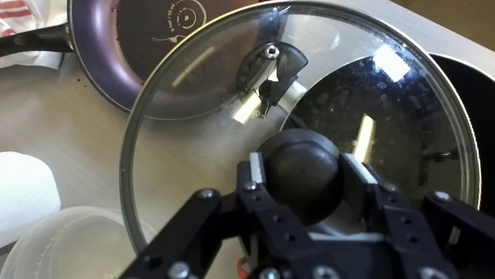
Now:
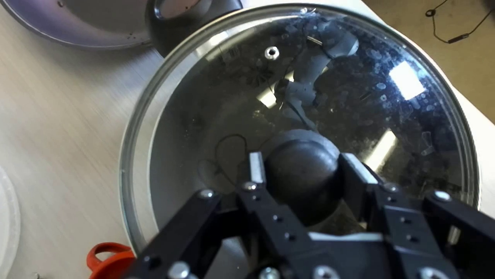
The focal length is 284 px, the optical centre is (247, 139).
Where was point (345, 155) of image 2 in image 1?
moved
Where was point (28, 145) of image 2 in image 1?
[155, 197]
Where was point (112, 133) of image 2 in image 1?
[215, 172]
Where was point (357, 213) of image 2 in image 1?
on the gripper
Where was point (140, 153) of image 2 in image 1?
hidden
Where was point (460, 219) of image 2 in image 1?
on the gripper
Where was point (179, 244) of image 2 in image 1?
on the gripper
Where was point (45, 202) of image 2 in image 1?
hidden
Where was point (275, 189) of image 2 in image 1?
moved
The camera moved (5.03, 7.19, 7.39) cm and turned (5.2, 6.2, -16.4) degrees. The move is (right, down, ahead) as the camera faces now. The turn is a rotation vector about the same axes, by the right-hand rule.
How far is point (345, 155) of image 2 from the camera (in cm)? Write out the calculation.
Same point in image 1: it moved, so can't triangulate
Estimated depth ≈ 16.4 cm
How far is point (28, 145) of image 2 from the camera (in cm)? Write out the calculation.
Same point in image 1: (155, 197)
Lens distortion: small
Without the rotation = (155, 197) rotated by (-5.2, -6.2, 16.4) degrees = (100, 192)
Disparity in x = 100 - 28 = 72 px
Pixels from centre = 100 - 247 = -147 px
Depth = (focal length × move right - pixels from centre × move ahead) / disparity = (284 × 5.03 - (-147) × 7.39) / 72 = (1428.52 - (-1086.33)) / 72 = 2514.85 / 72 = 34.9 cm
